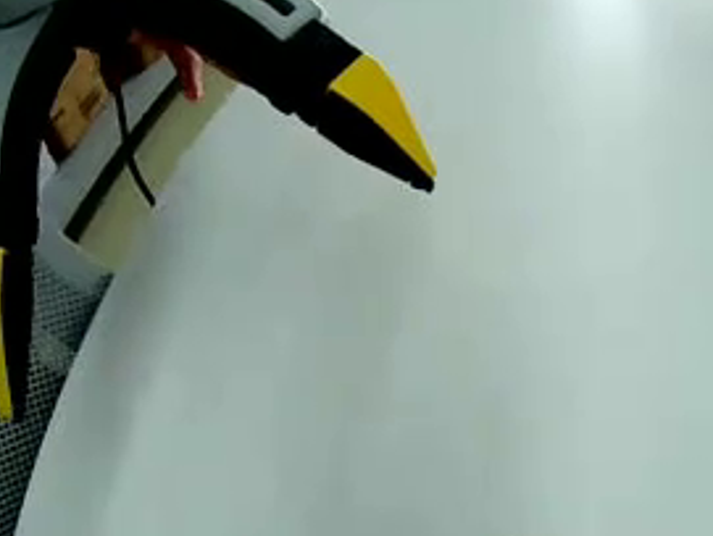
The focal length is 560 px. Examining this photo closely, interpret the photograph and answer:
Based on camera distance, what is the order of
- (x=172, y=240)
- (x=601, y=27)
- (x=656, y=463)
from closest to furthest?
(x=656, y=463) → (x=172, y=240) → (x=601, y=27)

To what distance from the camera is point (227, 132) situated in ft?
1.071

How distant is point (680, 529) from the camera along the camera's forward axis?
148mm

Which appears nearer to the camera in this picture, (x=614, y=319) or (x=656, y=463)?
(x=656, y=463)

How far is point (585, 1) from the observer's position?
0.366 m

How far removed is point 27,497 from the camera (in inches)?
8.16

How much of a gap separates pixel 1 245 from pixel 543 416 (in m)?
0.187

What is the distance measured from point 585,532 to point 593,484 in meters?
0.017

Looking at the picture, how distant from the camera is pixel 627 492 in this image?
0.527 feet

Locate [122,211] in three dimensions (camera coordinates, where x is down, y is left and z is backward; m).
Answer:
(-0.166, 0.623, -1.390)

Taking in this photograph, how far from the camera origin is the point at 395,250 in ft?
0.799

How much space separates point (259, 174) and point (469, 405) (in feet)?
0.557

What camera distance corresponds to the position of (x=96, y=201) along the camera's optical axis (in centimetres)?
144.2

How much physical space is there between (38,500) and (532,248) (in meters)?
0.247

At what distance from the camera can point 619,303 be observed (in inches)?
8.12

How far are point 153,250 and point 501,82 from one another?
0.213 metres

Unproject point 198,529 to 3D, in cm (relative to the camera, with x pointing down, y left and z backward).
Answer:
(9.3, 6.2, -18.5)

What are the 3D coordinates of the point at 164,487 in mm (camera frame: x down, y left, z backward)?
(82, 78, -198)

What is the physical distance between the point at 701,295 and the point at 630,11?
0.262 meters

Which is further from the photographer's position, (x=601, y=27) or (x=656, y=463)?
(x=601, y=27)

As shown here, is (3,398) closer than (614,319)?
Yes

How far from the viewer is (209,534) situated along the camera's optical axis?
0.600ft

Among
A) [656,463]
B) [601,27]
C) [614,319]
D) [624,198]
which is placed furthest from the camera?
[601,27]
